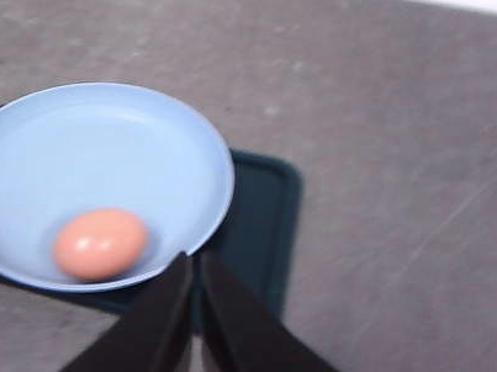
The span of the egg along its longest direction is 59 mm.
Side to side, the width of the egg is about 42 mm.
Of the egg and the plate, the lower depth value goes to the egg.
